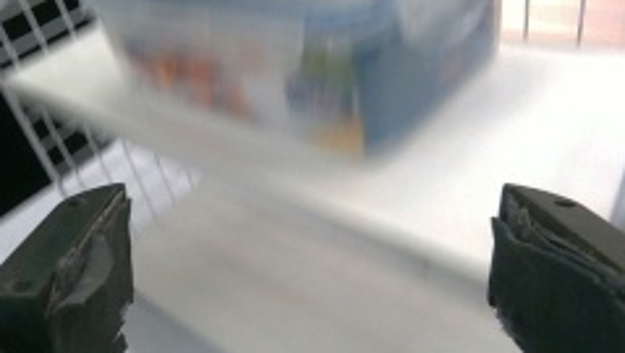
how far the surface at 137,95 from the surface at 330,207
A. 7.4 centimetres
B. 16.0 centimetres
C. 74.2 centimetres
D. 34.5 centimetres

B

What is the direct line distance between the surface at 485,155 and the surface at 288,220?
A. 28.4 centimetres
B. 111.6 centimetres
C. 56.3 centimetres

A

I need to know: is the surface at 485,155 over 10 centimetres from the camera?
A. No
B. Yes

B

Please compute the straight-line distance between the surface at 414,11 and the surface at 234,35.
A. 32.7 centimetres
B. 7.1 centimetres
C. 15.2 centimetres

B

